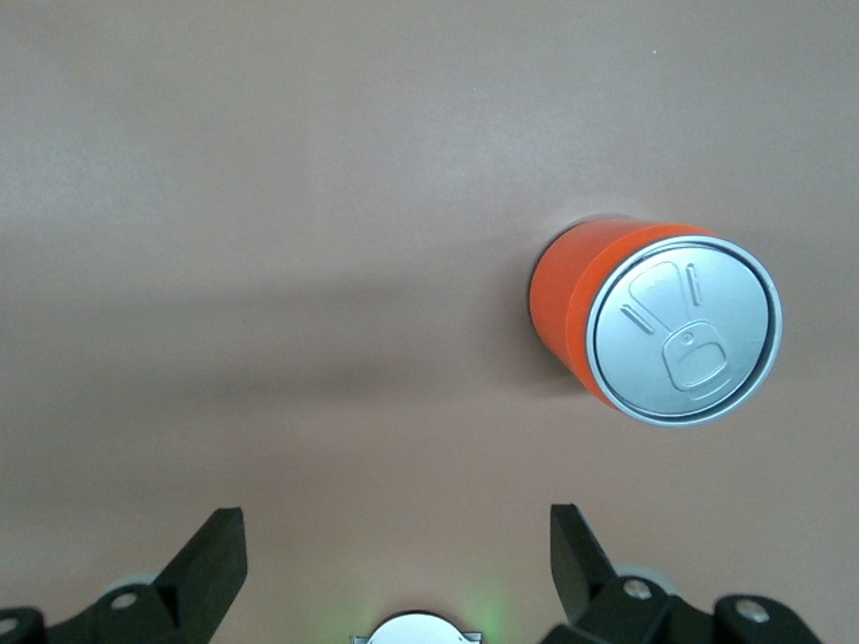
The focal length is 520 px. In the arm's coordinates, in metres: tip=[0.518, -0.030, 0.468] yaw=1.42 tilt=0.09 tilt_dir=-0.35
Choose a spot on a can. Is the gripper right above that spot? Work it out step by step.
Can: at (661, 314)
Going straight down, the gripper lands at: (427, 292)
Offset right in the picture ~ 0.196 m
Offset up in the picture ~ 0.011 m (measured in the arm's xy plane; from this camera angle, the point appears below the landing spot)
Picture right, in the arm's axes = (cos(yaw), sin(yaw)) = (cos(1.42), sin(1.42)) = (0.150, 0.989)
Picture up, in the arm's axes = (-sin(yaw), cos(yaw)) = (-0.989, 0.150)
Move = offset right * picture right + offset up * picture up = 0.196 * (0.150, 0.989) + 0.011 * (-0.989, 0.150) = (0.019, 0.195) m
Target = tip + move = (0.518, -0.030) + (0.019, 0.195) = (0.537, 0.165) m
Length of the move = sqrt(0.019**2 + 0.195**2) = 0.196 m
Lined up (within 0.02 m)? 0.196 >= 0.02, so no
